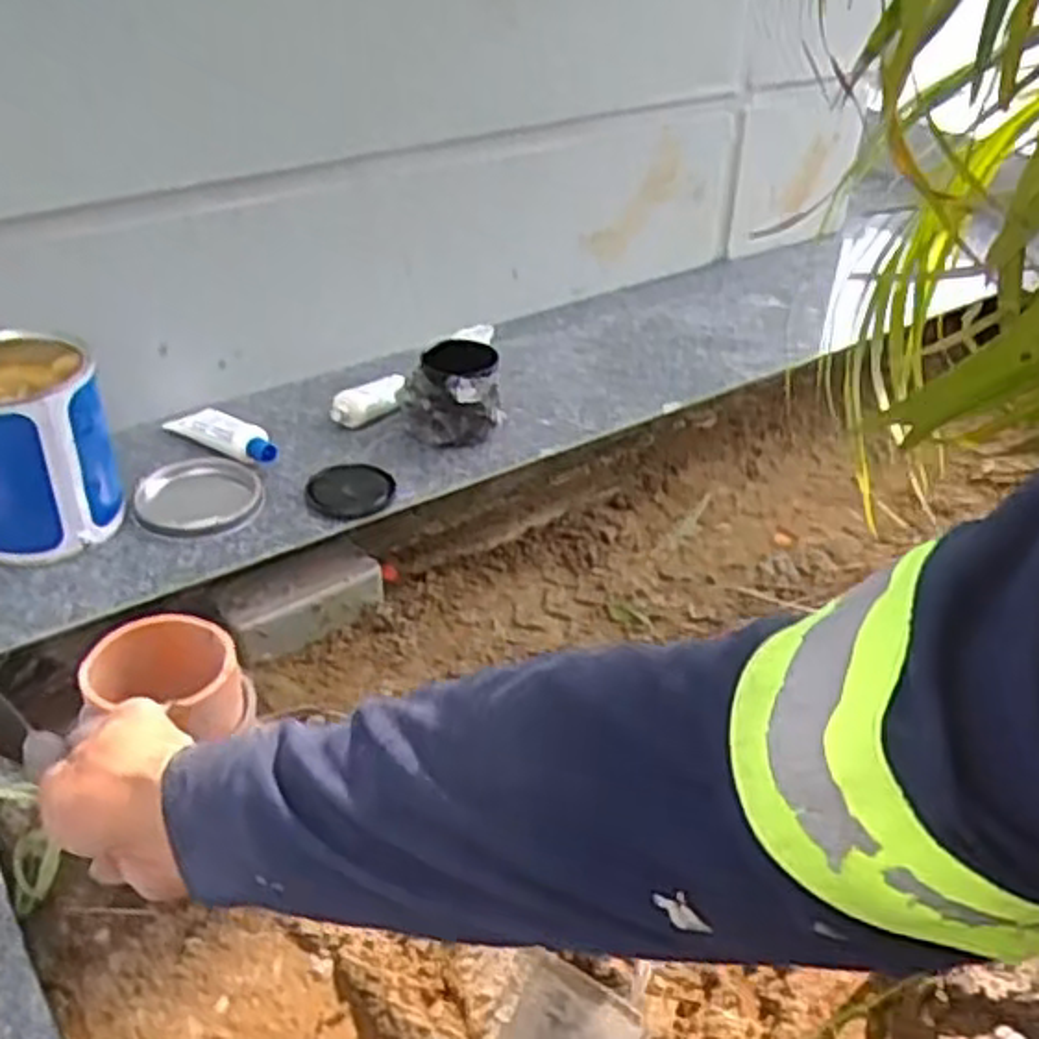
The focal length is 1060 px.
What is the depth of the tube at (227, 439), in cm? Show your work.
Opposite edges: (171, 419), (275, 460)
Actual span ≈ 8.7 cm
Apparent span = √((275 - 171)² + (460 - 419)²) = 112 px
Distance = focal length × actual span / apparent span = 1060 × 8.7 / 112 = 82.3 cm
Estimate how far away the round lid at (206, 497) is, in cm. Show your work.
Opposite edges: (131, 506), (263, 487)
Actual span ≈ 9.6 cm
Apparent span = √((263 - 131)² + (506 - 487)²) = 133 px
Distance = focal length × actual span / apparent span = 1060 × 9.6 / 133 = 76.5 cm
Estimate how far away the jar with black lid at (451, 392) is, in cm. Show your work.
Opposite edges: (451, 337), (451, 447)
Actual span ≈ 8.7 cm
Apparent span = 447 - 337 = 110 px
Distance = focal length × actual span / apparent span = 1060 × 8.7 / 110 = 83.8 cm
